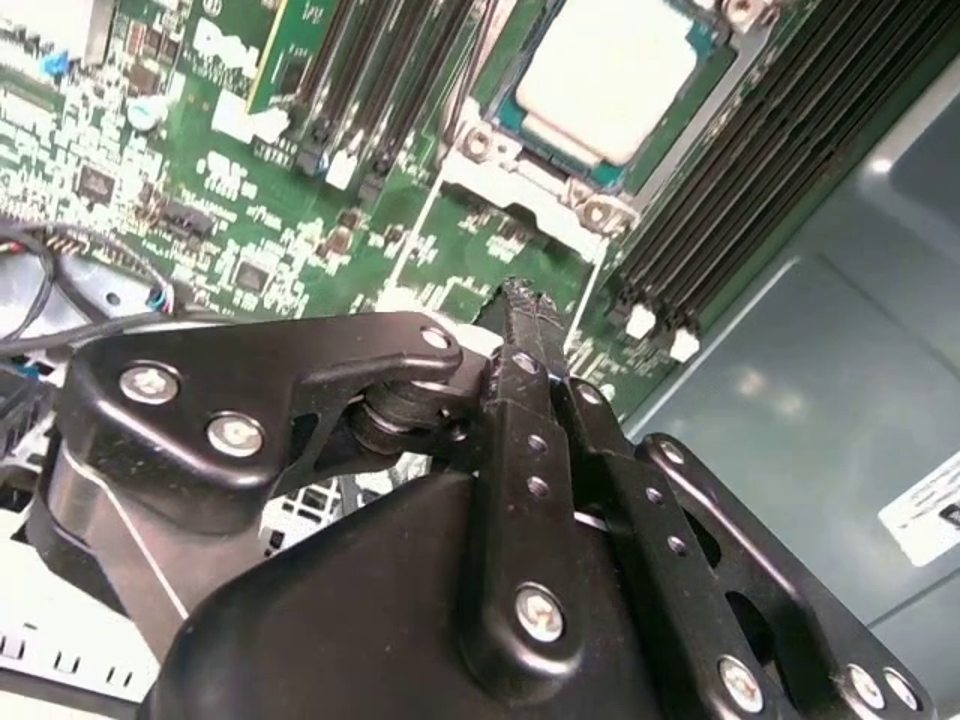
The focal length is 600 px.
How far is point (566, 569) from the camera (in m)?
0.070
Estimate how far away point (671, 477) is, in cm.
11.1
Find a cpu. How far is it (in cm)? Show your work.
Position in the image: (615, 77)
Edge pixels: (549, 30), (669, 105)
Size in the image = sqrt((669 - 549)**2 + (105 - 30)**2) = 142 px
True size ~ 4.3 cm
Distance from the camera = focal length * true size / size in the image = 600 * 4.3 / 142 = 18.2 cm
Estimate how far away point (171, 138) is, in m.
0.195
